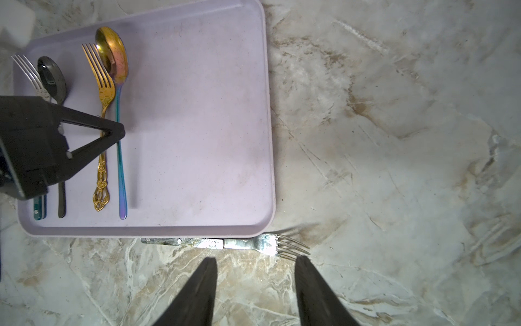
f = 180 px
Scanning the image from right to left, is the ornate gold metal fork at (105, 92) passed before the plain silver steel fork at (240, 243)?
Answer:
No.
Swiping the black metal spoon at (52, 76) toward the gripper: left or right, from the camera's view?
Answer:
Right.
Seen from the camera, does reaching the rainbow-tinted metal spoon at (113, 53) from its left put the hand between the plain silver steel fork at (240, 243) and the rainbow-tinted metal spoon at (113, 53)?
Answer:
No.
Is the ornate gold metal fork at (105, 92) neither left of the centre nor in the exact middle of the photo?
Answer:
No.
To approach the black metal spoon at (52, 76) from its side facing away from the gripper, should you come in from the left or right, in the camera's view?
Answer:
Left.
